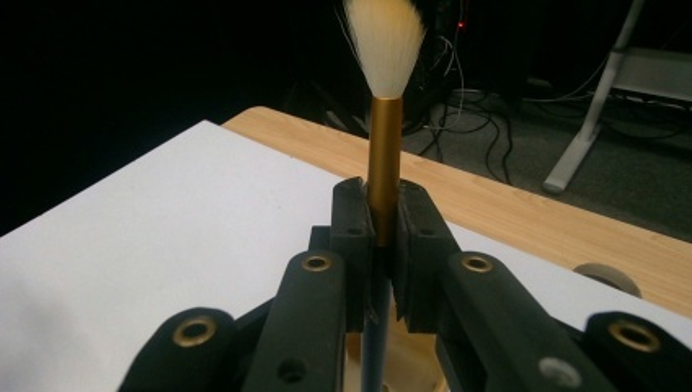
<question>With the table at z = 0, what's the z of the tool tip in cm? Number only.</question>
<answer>17.0</answer>
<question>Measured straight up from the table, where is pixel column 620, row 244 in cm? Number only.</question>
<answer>0.0</answer>
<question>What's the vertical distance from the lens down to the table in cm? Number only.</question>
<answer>24.3</answer>
